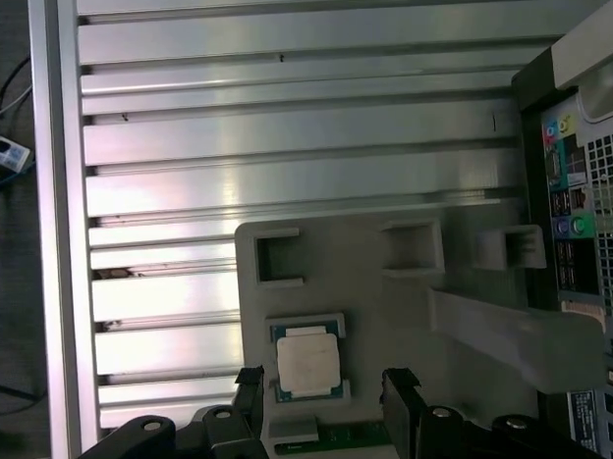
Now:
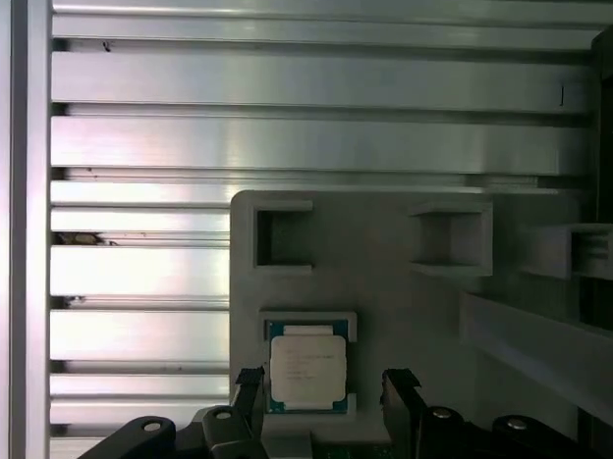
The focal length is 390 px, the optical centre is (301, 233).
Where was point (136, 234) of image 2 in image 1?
[159, 266]
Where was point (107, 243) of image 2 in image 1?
[136, 275]
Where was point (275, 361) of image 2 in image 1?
[281, 358]
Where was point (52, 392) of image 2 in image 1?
[101, 402]
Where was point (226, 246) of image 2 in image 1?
[234, 269]
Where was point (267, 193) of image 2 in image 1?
[263, 223]
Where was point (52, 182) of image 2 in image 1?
[89, 230]
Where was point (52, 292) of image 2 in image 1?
[95, 319]
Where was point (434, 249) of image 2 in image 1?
[402, 257]
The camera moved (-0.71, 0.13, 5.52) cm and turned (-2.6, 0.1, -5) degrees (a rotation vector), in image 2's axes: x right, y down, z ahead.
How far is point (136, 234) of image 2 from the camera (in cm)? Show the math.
Match in image 1: (159, 266)
Lens distortion: small
Without the rotation = (159, 266) rotated by (2.6, -0.1, 5) degrees = (157, 236)
Parallax in x = 157 - 136 = 21 px
Pixels from centre = 157 - 301 = -144 px
Depth = (focal length * move right - pixels from centre * move ahead) / parallax = (390 * (-0.71) - (-144) * 5.52) / 21 = (-276.9 - (-794.88)) / 21 = 517.98 / 21 = 24.7 cm
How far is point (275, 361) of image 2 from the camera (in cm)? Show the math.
Match in image 1: (281, 358)
Lens distortion: small
Without the rotation = (281, 358) rotated by (2.6, -0.1, 5) degrees = (271, 337)
Parallax in y = 337 - 361 = -24 px
Pixels from centre = 337 - 233 = 104 px
Depth = (focal length * move down - pixels from centre * move ahead) / parallax = (390 * 0.13 - 104 * 5.52) / (-24) = (50.7 - 574.08) / (-24) = -523.38 / (-24) = 21.8 cm
